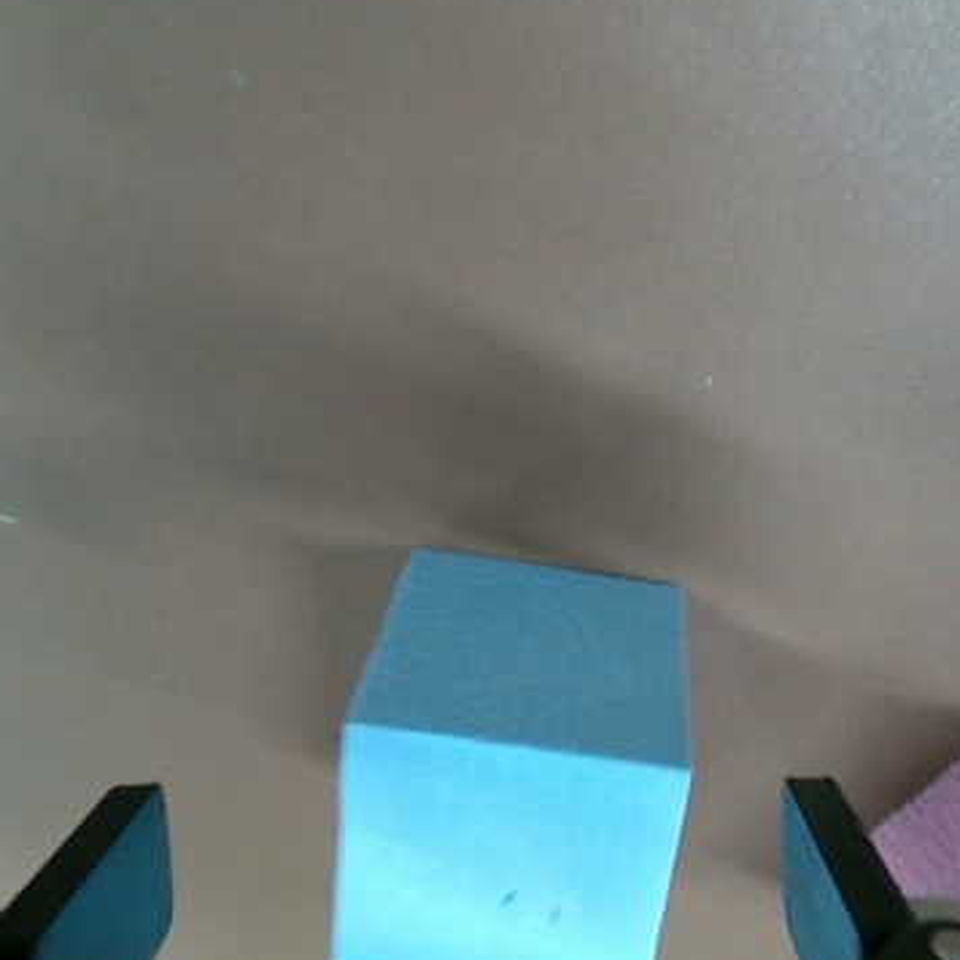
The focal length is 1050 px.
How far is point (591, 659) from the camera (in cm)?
19.5
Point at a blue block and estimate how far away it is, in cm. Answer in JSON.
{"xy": [519, 724], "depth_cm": 17.7}
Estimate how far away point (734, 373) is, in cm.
20.6
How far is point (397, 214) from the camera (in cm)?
19.8
